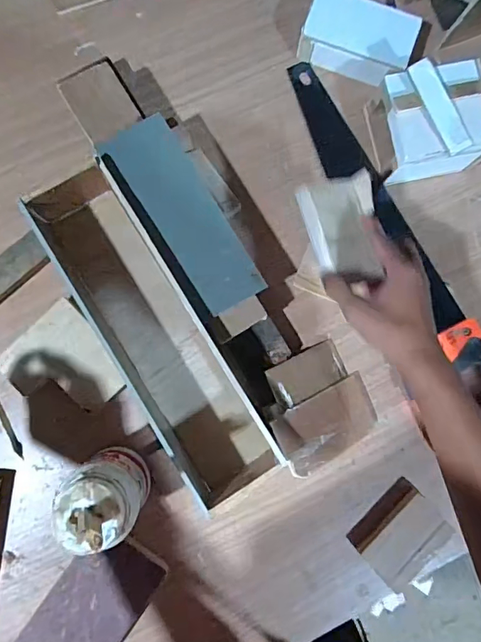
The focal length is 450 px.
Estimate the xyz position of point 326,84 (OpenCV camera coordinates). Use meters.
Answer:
(0.114, -0.312, 0.600)

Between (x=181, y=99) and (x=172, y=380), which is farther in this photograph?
(x=181, y=99)

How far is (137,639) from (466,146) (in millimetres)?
672

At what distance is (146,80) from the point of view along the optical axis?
0.584 metres

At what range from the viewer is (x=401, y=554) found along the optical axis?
0.532m

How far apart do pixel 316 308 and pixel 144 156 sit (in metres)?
0.269

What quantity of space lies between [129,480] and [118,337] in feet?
0.542

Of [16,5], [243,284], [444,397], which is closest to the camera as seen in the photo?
[444,397]

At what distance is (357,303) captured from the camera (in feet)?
1.388

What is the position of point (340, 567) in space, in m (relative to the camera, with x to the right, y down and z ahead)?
(0.116, 0.287, 0.529)

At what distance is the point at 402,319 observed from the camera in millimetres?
402

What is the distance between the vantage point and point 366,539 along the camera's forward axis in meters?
0.536

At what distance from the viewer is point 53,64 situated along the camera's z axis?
22.85 inches

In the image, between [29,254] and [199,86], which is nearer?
[29,254]

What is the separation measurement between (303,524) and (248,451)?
0.109 metres

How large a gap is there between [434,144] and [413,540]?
462 millimetres

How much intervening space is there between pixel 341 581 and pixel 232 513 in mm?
148

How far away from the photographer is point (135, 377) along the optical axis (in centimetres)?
52.6

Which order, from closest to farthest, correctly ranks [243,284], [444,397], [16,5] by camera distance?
[444,397] < [243,284] < [16,5]

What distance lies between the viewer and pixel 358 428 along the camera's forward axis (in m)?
0.531

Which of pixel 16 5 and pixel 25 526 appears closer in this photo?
pixel 25 526

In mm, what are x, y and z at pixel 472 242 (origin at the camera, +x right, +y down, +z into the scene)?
(302, -102, 591)

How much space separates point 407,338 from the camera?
39.6 centimetres
